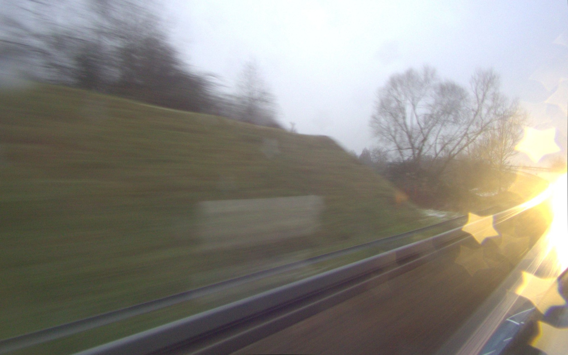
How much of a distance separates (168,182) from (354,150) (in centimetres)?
1011

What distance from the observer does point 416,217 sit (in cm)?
1174

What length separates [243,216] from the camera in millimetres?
6321

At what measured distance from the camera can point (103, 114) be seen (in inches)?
270

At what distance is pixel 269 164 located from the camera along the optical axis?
28.6 feet

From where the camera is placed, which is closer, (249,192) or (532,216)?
(249,192)

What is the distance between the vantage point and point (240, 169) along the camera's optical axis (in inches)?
305

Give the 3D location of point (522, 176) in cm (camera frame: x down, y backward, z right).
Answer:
(35, -4624, 3817)

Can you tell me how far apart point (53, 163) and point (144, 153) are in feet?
5.49

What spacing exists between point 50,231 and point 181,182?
2.40 metres

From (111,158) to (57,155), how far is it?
0.86 m

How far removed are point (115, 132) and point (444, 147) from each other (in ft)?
109

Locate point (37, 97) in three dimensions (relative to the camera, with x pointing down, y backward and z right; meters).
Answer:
(-1.57, -6.27, -5.18)

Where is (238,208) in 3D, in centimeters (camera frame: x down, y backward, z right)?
(72, -647, -92)

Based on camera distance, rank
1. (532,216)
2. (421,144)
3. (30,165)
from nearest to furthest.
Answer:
(30,165) < (532,216) < (421,144)

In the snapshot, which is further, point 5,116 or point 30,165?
point 5,116

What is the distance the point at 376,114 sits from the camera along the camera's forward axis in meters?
34.7

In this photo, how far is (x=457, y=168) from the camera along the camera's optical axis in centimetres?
2821

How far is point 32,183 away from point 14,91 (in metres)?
2.83

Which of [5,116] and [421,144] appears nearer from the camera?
[5,116]

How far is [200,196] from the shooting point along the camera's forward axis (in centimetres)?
616

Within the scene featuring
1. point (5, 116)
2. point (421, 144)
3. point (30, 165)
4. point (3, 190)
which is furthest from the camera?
point (421, 144)

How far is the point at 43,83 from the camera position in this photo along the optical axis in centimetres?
684
